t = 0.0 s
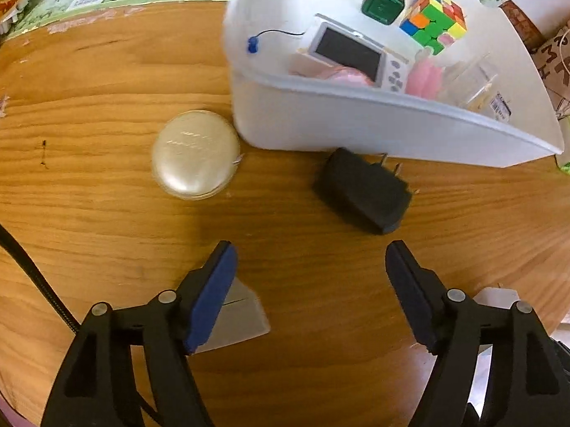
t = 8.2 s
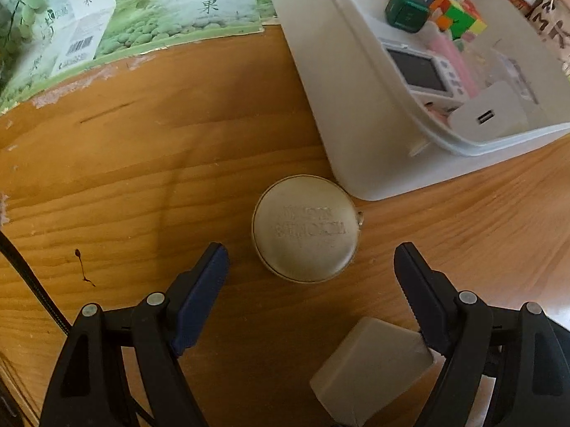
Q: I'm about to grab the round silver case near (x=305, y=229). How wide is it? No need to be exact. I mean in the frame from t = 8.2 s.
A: 5 cm
